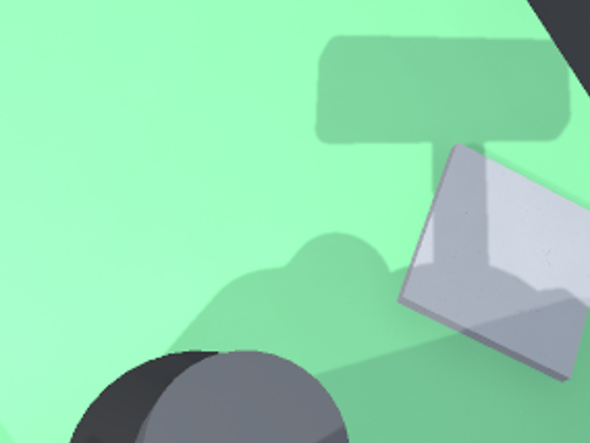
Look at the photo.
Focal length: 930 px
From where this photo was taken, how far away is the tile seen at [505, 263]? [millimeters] It's 288 mm away.
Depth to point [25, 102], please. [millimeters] Approximately 269 mm.
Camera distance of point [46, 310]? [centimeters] I'd say 24.9 cm.
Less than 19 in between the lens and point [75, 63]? yes
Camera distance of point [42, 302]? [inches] It's roughly 9.8 in from the lens.
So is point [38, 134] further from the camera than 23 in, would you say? no
